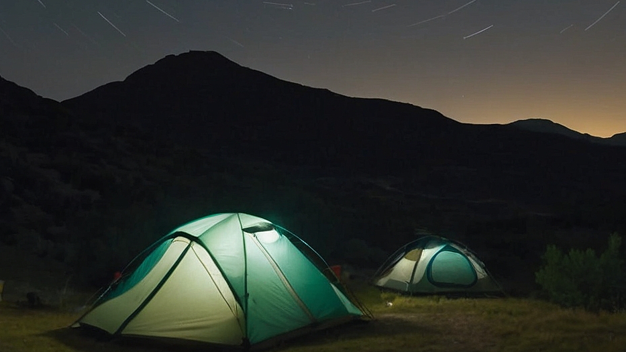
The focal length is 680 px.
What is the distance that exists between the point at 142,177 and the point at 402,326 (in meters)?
29.4

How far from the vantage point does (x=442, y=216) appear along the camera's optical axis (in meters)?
45.8

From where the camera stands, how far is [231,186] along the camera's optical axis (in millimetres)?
39135

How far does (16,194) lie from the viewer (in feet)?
94.1

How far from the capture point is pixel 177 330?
32.7 ft

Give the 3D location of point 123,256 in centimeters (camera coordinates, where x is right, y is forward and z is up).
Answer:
(-488, 1751, -208)

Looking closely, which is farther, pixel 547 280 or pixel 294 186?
pixel 294 186

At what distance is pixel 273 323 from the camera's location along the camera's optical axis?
10.3 meters

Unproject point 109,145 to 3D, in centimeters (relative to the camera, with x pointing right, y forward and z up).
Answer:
(-1290, 4338, 193)

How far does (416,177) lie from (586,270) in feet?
197

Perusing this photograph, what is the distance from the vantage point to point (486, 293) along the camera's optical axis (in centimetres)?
1629

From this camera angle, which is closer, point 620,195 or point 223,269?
point 223,269

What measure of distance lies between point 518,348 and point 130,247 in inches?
466

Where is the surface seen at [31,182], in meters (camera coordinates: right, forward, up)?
(-12.62, 30.58, -0.32)

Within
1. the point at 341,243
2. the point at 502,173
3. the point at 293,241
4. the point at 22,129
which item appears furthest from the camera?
the point at 502,173

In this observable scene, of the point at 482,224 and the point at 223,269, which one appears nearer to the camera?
the point at 223,269

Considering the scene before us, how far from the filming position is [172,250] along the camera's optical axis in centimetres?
1084

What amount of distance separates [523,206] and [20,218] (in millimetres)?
45181

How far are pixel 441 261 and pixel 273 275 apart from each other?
6.65 metres

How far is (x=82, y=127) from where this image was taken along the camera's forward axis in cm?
4536

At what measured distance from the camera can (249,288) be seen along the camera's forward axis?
409 inches

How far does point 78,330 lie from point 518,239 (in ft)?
86.1

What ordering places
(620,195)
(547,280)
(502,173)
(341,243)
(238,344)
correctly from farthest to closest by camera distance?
(502,173)
(620,195)
(341,243)
(547,280)
(238,344)
